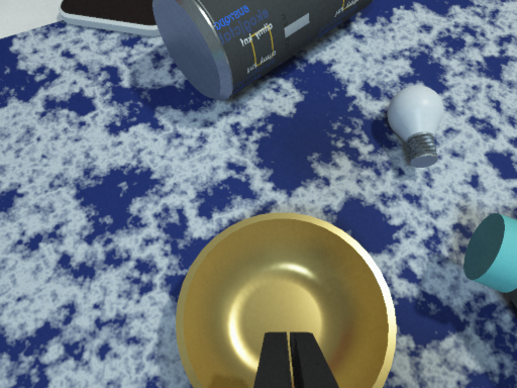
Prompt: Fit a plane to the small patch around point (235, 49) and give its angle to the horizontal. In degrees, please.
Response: 62

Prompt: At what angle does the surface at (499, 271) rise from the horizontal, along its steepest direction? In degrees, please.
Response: 55

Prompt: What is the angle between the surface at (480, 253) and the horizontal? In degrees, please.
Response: 90

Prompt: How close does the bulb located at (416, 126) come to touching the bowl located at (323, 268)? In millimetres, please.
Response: 60

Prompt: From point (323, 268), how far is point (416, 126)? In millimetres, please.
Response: 89

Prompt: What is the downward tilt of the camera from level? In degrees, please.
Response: 65

